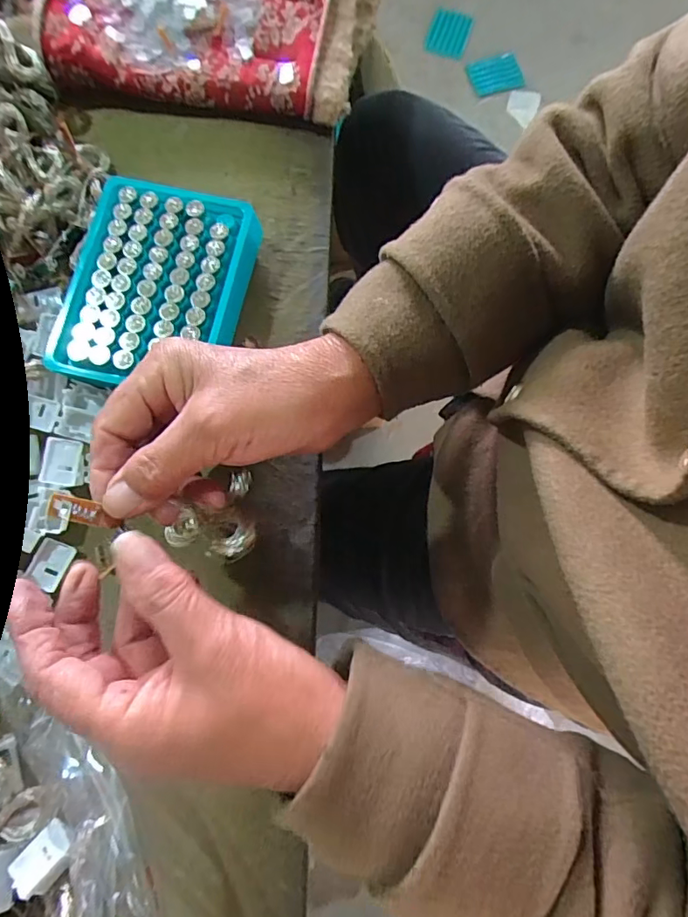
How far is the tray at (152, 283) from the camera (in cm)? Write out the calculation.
Endpoints: (168, 187), (110, 389)
Actual span ≈ 12.9 cm
Apparent span = √((168 − 110)² + (389 − 187)²) = 210 px
Focal length ≈ 510 px
Distance = focal length × actual span / apparent span = 510 × 12.9 / 210 = 31.3 cm
